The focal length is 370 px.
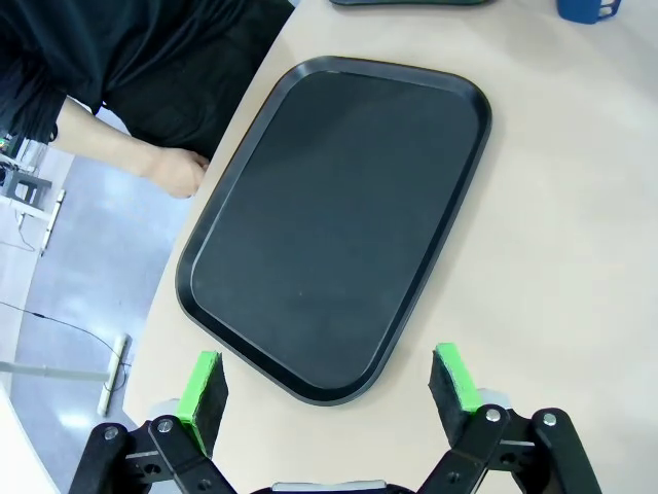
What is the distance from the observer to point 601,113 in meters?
0.28

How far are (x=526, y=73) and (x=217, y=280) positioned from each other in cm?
40.3

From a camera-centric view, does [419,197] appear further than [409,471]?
Yes

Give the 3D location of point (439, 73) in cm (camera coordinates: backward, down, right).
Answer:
(-35.0, -19.2, 11.9)

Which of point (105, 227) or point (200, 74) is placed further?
point (105, 227)

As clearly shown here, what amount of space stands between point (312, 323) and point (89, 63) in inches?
17.98

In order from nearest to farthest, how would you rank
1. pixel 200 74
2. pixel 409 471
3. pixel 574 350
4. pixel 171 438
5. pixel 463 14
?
pixel 171 438 → pixel 574 350 → pixel 409 471 → pixel 463 14 → pixel 200 74

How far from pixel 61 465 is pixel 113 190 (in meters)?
1.93

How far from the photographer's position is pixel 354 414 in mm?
302

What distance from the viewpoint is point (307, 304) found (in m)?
0.34

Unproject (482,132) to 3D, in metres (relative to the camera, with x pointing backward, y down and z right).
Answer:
(-0.313, -0.114, 0.145)

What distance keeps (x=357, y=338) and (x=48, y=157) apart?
381.2cm

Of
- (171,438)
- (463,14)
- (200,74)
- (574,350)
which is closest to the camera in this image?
(171,438)

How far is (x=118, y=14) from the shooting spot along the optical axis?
0.37 meters

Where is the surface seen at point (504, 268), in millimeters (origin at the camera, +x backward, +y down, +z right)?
(-285, 11, 147)

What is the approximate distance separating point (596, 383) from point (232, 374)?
0.34 metres

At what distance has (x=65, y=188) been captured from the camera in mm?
2455

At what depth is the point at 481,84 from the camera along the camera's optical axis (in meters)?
0.34

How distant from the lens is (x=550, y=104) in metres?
0.30

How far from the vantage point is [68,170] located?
8.300ft

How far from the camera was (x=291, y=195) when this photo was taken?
1.270 ft

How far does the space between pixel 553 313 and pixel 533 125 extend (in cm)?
17.7

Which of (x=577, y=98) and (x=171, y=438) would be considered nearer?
(x=171, y=438)
